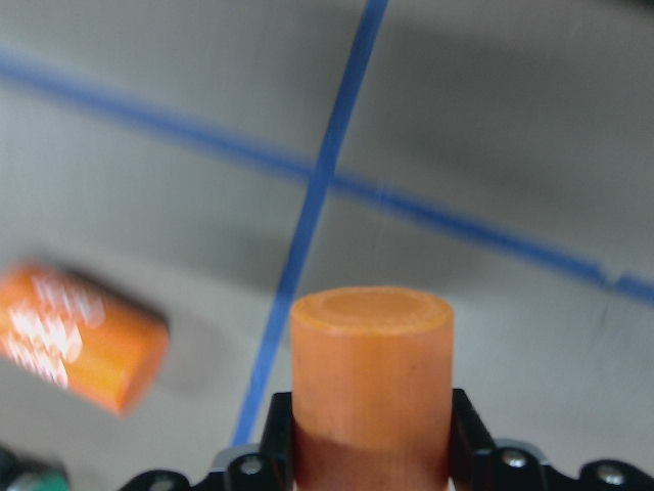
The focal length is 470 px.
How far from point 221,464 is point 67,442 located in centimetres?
23.0

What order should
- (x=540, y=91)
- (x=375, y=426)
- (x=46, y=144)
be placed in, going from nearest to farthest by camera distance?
(x=375, y=426) < (x=540, y=91) < (x=46, y=144)

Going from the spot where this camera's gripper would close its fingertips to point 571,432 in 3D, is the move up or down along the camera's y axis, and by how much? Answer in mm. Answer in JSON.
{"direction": "down", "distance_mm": 41}

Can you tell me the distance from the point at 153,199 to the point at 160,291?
2.02 inches

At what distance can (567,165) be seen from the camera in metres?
0.235

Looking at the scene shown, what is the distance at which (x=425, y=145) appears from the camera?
24.1 centimetres

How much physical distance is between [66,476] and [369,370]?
10.37 inches

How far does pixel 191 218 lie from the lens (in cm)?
26.0

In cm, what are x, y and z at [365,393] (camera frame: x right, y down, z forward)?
(0.9, 3.8, 12.3)

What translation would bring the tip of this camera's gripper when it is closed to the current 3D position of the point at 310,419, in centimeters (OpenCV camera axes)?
(-1.8, -1.0, -2.9)

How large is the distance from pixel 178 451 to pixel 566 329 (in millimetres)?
229

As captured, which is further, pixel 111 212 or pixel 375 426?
pixel 111 212

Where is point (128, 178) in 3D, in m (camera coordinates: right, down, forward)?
(-0.111, -0.038, 0.260)

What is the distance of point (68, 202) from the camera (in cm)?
26.6

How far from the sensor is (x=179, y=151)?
255 millimetres

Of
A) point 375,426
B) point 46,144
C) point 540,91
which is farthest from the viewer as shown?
point 46,144

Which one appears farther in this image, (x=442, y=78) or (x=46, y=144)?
(x=46, y=144)

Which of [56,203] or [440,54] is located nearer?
[440,54]

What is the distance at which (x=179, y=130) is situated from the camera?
25.3 cm

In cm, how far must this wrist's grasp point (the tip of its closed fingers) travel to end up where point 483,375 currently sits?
11.7

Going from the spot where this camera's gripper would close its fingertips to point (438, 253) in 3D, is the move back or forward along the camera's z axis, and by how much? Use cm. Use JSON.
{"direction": "forward", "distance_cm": 8.7}

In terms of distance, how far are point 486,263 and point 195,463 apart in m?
0.203

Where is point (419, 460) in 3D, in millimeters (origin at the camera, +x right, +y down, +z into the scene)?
(21, 50, 111)

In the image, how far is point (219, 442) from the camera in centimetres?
27.7

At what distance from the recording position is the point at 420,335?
4.85 inches

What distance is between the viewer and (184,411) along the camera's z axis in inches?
10.88

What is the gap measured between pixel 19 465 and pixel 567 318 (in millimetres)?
333
